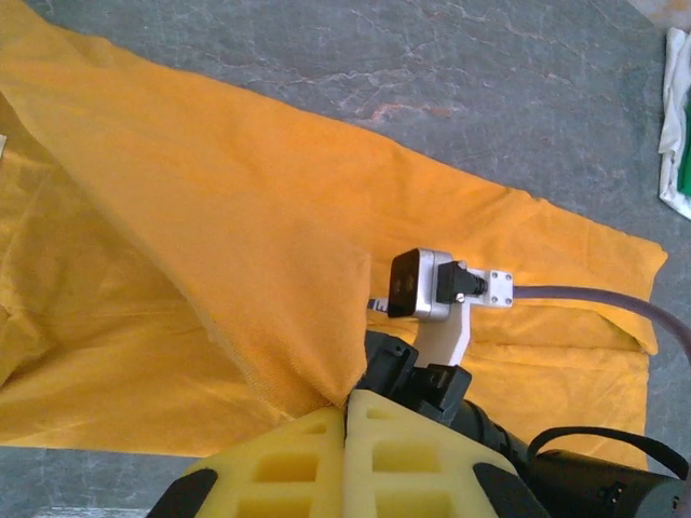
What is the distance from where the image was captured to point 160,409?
25.2 centimetres

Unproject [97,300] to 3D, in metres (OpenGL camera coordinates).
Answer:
(-0.140, -0.023, -0.244)

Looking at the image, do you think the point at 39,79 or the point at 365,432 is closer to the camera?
the point at 365,432

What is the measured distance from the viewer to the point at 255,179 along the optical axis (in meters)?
0.278

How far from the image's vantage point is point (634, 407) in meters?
0.447

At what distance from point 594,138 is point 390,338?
0.387m

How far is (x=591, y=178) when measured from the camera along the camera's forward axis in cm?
45.0

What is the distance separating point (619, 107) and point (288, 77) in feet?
1.306

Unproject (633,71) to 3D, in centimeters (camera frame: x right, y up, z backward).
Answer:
(34.6, 22.2, -49.6)

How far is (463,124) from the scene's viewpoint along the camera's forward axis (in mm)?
376

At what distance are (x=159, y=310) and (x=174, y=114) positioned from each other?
119 mm

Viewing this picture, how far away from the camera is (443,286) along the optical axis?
0.238 meters

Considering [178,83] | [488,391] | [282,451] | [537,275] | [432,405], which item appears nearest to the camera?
[282,451]

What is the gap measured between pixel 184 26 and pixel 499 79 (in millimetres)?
281

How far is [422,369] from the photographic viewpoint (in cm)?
21.4

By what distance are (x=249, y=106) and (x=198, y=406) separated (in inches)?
7.69

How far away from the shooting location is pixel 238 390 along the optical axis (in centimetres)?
26.8

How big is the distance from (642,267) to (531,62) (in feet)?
0.854

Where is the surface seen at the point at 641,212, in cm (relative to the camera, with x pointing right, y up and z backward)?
(34.9, 5.6, -48.7)

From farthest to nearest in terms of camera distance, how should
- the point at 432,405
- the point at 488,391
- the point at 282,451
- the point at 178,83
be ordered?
the point at 488,391 > the point at 178,83 > the point at 432,405 > the point at 282,451

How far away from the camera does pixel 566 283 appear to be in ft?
1.377

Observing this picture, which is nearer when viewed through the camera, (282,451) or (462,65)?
(282,451)
